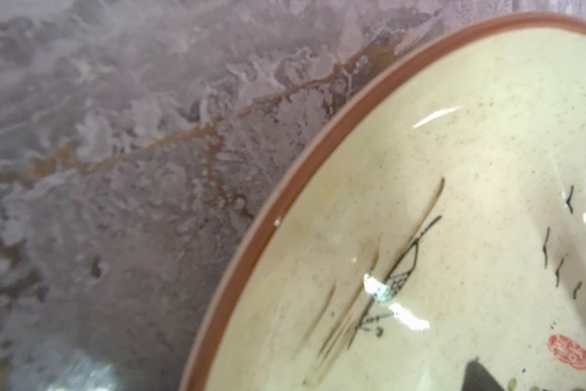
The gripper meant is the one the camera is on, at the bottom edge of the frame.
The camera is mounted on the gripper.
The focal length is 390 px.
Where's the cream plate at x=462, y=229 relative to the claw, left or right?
right
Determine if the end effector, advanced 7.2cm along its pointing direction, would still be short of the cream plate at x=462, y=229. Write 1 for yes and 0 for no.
0
